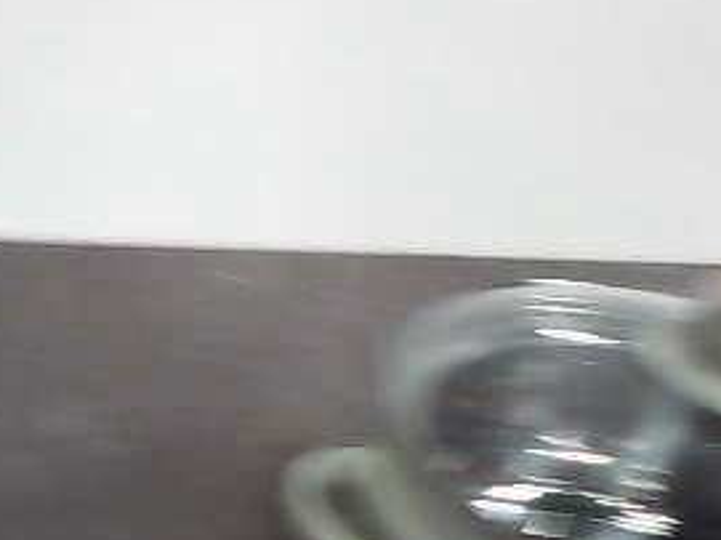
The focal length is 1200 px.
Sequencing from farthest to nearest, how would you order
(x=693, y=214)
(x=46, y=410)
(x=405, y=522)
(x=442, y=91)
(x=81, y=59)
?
(x=693, y=214), (x=442, y=91), (x=81, y=59), (x=46, y=410), (x=405, y=522)

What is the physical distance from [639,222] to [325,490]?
57.8 cm

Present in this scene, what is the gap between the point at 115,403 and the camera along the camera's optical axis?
2.006ft

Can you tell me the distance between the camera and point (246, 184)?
2.609 ft

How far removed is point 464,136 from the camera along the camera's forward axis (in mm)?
826

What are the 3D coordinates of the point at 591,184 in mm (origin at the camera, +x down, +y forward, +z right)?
(-60, 876, 164)

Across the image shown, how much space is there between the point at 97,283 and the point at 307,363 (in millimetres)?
143

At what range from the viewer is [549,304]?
483mm

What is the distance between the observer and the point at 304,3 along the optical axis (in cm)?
74.8

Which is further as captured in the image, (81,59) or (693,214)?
(693,214)

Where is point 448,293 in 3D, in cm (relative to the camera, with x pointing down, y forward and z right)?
(1.7, 83.2, 6.0)

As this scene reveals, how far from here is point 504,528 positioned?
1.137ft

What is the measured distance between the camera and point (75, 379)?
0.625 m

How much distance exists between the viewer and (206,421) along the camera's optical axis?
61.4cm

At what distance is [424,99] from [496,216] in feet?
0.363

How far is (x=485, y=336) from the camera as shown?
0.470 meters

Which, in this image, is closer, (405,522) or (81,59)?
(405,522)

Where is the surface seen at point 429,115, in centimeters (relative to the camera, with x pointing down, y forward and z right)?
(-10.1, 81.2, 4.5)

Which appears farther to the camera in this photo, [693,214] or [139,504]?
[693,214]

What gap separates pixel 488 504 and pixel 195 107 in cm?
45.8

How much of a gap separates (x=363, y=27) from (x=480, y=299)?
33.9 centimetres

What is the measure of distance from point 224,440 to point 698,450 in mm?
257

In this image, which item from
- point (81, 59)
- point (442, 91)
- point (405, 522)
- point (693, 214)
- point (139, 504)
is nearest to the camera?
point (405, 522)
